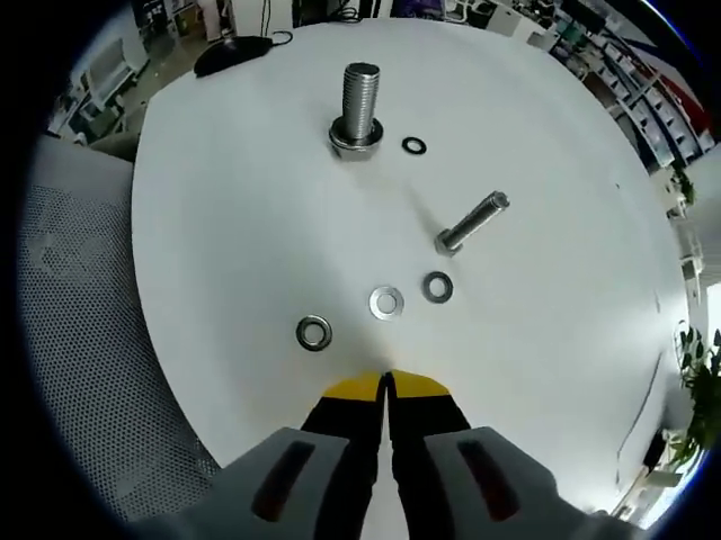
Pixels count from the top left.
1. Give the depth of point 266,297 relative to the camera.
13.1 centimetres
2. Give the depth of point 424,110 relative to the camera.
18.4 centimetres
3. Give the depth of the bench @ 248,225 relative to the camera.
14.0 centimetres
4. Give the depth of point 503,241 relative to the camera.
15.9 centimetres
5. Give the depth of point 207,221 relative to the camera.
13.7 centimetres
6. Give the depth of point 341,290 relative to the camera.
13.7 centimetres
